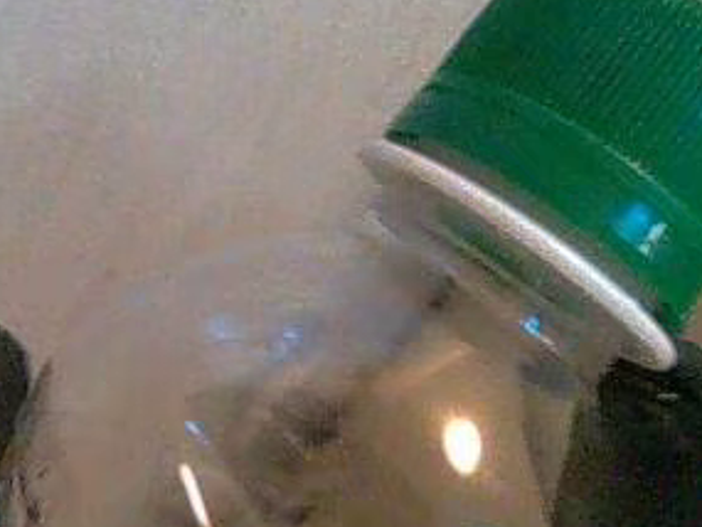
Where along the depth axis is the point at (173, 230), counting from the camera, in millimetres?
312 millimetres
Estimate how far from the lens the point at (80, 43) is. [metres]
0.224 metres
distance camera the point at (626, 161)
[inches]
2.8 inches
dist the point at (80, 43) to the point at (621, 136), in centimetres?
17.7 centimetres
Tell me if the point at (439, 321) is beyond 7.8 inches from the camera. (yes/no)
no
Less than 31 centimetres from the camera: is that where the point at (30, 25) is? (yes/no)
yes
